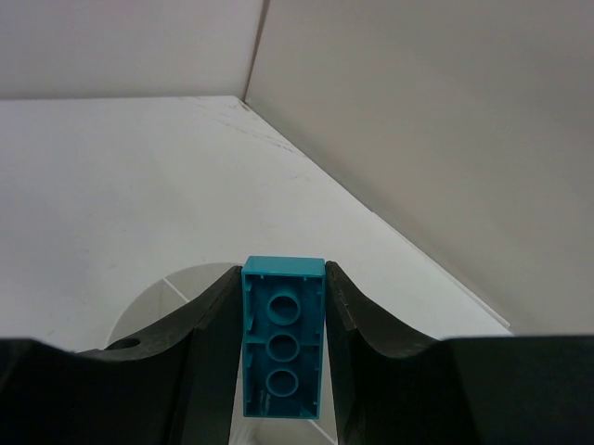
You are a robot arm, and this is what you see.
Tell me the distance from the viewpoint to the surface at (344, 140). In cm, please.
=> 59.5 cm.
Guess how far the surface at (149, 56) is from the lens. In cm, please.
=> 61.6 cm.
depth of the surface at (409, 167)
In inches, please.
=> 20.4 in.
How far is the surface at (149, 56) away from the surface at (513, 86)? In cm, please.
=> 55.1 cm.
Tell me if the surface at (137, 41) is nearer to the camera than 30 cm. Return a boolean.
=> False
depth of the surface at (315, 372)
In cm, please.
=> 14.4 cm.
